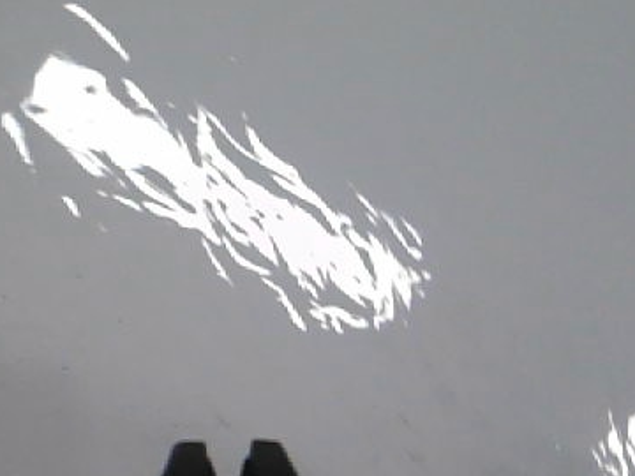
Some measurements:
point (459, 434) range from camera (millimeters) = 250
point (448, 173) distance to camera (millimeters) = 262
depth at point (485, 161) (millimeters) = 271
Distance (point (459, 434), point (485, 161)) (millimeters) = 82
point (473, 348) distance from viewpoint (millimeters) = 258
